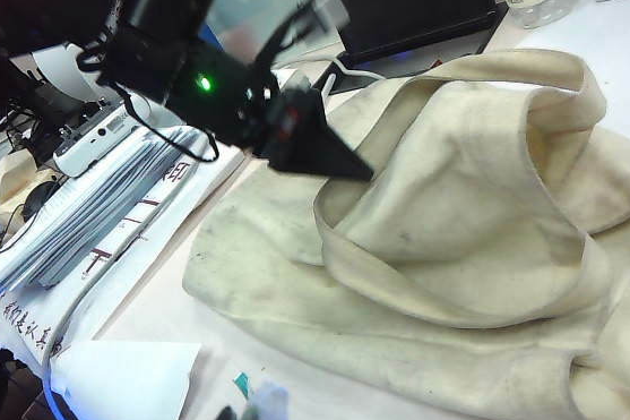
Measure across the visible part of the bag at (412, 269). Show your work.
Physical span ≈ 18.6 cm
Edge pixels: (412, 78), (412, 397)
Apparent span = 397 - 78 = 319 px
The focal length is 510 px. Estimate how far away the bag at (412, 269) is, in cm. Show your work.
Depth = focal length * physical span / apparent span = 510 * 18.6 / 319 = 29.7 cm
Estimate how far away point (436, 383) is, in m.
0.294
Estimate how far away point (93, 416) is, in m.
0.482
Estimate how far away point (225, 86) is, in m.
0.341
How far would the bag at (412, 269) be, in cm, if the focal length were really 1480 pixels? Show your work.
Depth = focal length * physical span / apparent span = 1480 * 18.6 / 319 = 86.3 cm
